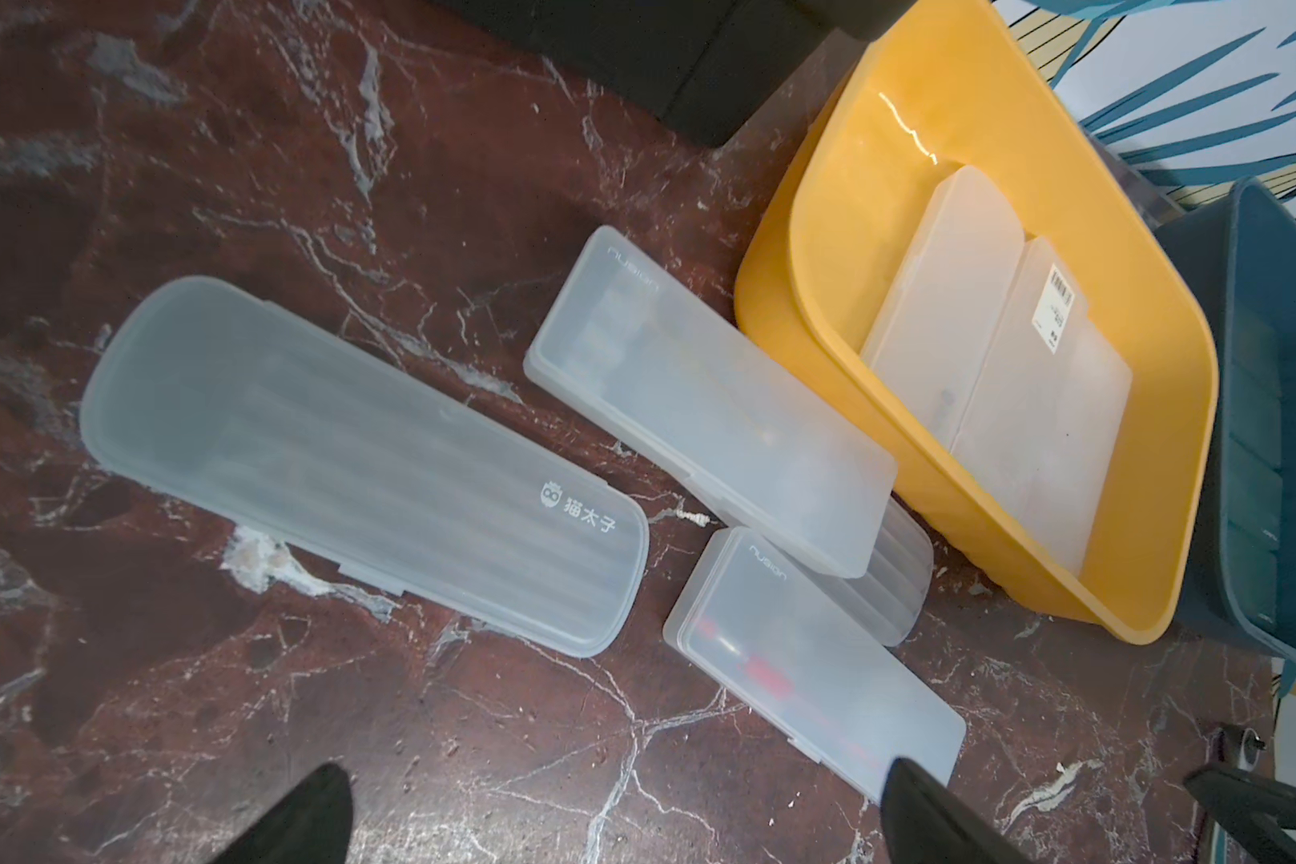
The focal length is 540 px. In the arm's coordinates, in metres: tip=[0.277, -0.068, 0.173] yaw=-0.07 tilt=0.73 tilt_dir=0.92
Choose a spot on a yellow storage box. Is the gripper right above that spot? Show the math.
Yellow storage box: pixel (944, 102)
Spot straight below the gripper: (456, 641)
Offset right in the image ≈ 0.294 m
Offset up in the image ≈ 0.310 m
Image right, in the arm's axes = (cos(yaw), sin(yaw)) = (cos(-0.07), sin(-0.07)) = (0.998, -0.070)
Image up, in the arm's axes = (-sin(yaw), cos(yaw)) = (0.070, 0.998)
Move = offset right · image right + offset up · image up = 0.294 · (0.998, -0.070) + 0.310 · (0.070, 0.998) = (0.315, 0.289) m
Target = tip + move = (0.277, -0.068) + (0.315, 0.289) = (0.592, 0.221) m
Distance to move = √(0.315² + 0.289²) = 0.427 m
Lined up (within 0.02 m)? 0.427 ≥ 0.02, so no
